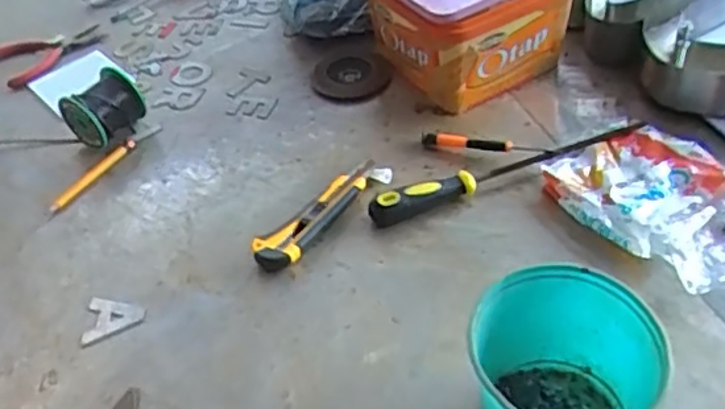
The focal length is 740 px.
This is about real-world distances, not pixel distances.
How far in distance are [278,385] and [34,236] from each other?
0.327 m

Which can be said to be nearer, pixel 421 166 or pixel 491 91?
pixel 421 166

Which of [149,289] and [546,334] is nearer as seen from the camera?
[546,334]

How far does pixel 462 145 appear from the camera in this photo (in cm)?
79.3

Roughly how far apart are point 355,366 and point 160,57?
524mm

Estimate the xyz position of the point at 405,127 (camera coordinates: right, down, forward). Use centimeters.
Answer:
(5.0, -9.0, 86.3)

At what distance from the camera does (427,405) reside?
576 millimetres

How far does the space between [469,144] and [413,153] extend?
61mm

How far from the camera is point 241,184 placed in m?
0.776

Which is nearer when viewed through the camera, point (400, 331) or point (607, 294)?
point (607, 294)

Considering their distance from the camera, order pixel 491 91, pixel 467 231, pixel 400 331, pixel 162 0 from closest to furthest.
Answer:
pixel 400 331 → pixel 467 231 → pixel 491 91 → pixel 162 0

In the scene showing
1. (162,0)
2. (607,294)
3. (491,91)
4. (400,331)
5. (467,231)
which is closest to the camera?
(607,294)

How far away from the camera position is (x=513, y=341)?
1.874 feet

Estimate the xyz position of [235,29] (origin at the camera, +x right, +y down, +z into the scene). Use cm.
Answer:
(-16.6, -22.7, 96.7)

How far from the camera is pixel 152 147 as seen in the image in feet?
2.698

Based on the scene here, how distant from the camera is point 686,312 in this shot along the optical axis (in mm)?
623

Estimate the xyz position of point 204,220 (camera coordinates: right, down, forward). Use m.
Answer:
(-0.158, 0.016, 0.744)

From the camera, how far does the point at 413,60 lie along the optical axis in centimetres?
89.1

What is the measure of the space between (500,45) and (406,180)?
0.667ft

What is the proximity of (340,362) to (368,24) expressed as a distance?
486mm

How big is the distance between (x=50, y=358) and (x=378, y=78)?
1.602 feet

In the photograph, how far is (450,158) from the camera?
2.619ft

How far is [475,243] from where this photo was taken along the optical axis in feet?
2.294
